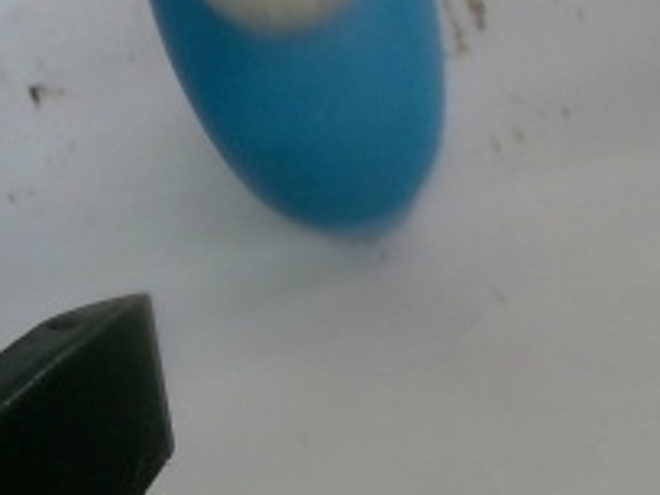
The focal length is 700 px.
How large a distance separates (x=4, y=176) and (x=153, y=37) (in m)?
0.081

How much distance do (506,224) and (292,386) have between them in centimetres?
11.3

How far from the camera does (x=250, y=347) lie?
29.9cm

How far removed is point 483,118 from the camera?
0.293 meters

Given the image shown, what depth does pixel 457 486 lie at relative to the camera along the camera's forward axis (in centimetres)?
29.3

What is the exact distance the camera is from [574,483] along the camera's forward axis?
0.950ft

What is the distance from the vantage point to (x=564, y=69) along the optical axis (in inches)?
11.43

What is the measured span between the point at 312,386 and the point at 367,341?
0.030 m

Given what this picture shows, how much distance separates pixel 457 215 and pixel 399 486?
119mm

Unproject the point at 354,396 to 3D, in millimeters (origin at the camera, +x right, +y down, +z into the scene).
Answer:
(11, 63, 297)

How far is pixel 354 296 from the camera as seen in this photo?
0.297 metres

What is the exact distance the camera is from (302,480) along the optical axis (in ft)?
0.978

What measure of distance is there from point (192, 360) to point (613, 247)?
7.25 inches

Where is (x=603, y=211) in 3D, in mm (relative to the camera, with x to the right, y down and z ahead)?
(117, -16, 289)

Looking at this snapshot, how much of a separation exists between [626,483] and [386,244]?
14.9 centimetres

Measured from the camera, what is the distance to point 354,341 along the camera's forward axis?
0.297m

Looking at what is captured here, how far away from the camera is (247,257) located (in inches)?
11.80

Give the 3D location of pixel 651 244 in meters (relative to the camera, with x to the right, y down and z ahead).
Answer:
(0.139, -0.002, 0.288)
